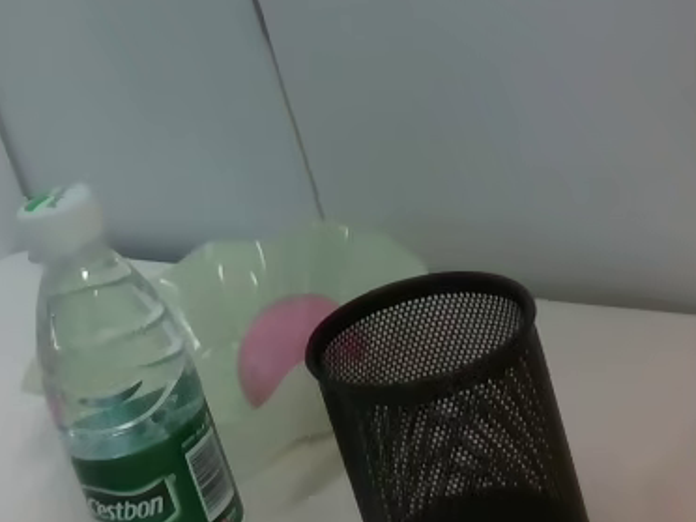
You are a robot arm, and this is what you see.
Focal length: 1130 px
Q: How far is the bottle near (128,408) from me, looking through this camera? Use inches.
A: 16.9 in
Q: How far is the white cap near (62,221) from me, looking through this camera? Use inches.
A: 16.4 in
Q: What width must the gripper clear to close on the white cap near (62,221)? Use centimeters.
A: 3.1 cm
